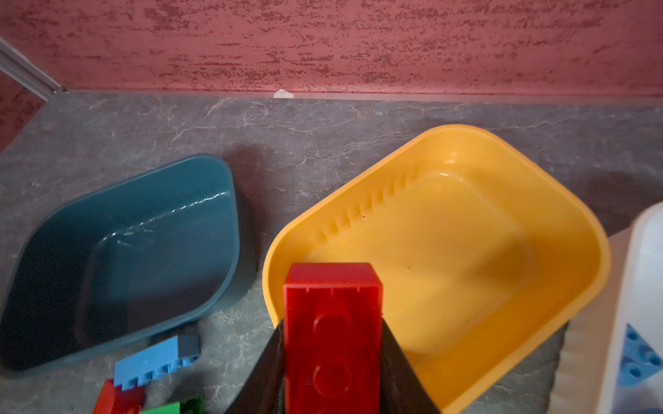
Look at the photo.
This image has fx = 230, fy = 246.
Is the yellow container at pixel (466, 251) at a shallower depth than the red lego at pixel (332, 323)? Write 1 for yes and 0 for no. 0
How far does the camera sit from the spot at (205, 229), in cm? 29.4 cm
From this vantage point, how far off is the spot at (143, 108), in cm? 43.1 cm
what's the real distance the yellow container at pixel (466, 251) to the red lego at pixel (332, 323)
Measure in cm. 21.5 cm
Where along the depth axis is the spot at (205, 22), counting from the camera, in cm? 32.8 cm
